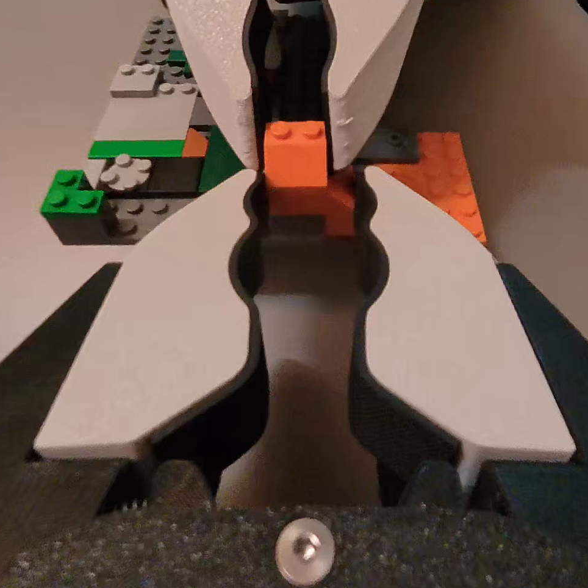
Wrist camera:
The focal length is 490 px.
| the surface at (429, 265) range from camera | 93 mm |
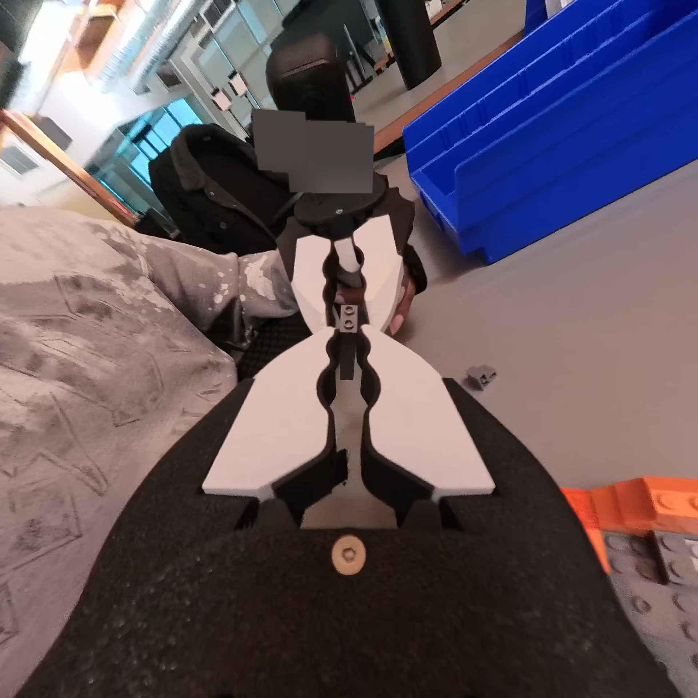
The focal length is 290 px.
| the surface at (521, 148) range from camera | 204 mm |
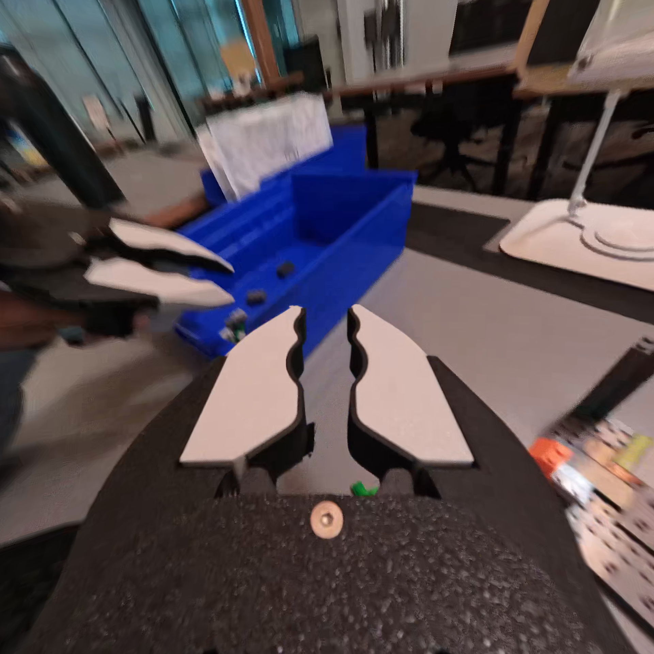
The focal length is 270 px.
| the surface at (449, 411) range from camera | 75 mm |
